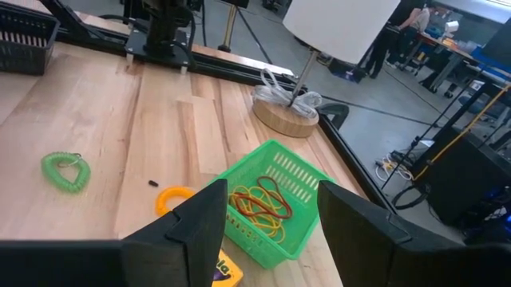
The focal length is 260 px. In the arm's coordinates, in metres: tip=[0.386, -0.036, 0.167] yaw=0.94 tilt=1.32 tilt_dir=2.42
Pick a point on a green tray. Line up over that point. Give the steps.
Green tray: pixel (271, 205)
Going straight down, the gripper lands: below the image
Error right in the image ≈ 0.077 m
Error up in the image ≈ 0.158 m
Image right, in the arm's axes = (cos(yaw), sin(yaw)) = (cos(0.94), sin(0.94)) = (0.590, 0.808)
Image up, in the arm's axes = (-sin(yaw), cos(yaw)) = (-0.808, 0.590)
Move = error right × image right + error up × image up = 0.077 × (0.590, 0.808) + 0.158 × (-0.808, 0.590) = (-0.082, 0.155) m
Goal = tip + move = (0.386, -0.036) + (-0.082, 0.155) = (0.304, 0.119) m
Distance to move = √((-0.082)² + 0.155²) = 0.175 m
Already lined up (within 0.02 m)? 0.175 ≥ 0.02, so no
